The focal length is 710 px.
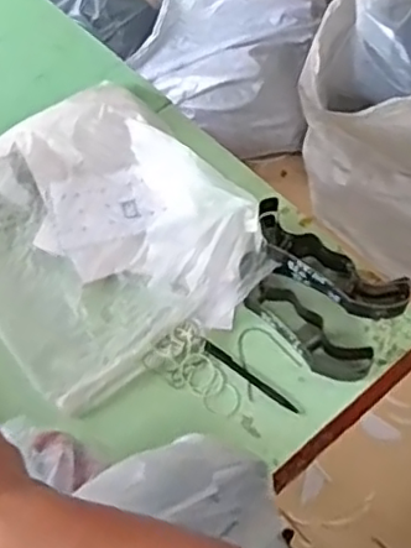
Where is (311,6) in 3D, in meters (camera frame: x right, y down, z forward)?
(0.302, -0.757, 1.938)

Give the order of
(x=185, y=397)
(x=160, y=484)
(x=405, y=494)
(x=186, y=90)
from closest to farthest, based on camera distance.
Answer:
(x=160, y=484) → (x=185, y=397) → (x=405, y=494) → (x=186, y=90)

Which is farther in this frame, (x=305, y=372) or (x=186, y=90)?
(x=186, y=90)

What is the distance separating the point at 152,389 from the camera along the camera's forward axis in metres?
0.880

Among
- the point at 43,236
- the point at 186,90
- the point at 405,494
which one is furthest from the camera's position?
the point at 186,90

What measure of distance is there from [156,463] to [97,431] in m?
0.260

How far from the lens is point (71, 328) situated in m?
0.928

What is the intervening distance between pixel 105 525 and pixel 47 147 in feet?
2.384

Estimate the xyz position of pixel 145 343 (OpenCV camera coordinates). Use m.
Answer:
(-0.076, 0.081, 0.899)

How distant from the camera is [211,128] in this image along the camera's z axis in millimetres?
1890

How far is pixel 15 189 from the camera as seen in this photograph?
1.010 m

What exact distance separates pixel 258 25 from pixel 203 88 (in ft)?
0.833

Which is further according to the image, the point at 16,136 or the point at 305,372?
the point at 16,136

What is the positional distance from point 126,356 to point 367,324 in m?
0.297

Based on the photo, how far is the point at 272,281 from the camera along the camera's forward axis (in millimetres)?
931

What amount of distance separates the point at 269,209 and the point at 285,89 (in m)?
1.008

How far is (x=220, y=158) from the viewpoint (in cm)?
113.2

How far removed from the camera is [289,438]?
851 mm

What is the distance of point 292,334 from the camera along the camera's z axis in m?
0.909

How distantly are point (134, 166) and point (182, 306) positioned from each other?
0.794ft

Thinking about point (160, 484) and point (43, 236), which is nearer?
point (160, 484)

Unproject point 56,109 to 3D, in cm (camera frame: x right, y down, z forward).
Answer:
(-24.0, -26.3, 109.7)

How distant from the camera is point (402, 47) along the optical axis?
1.419 metres
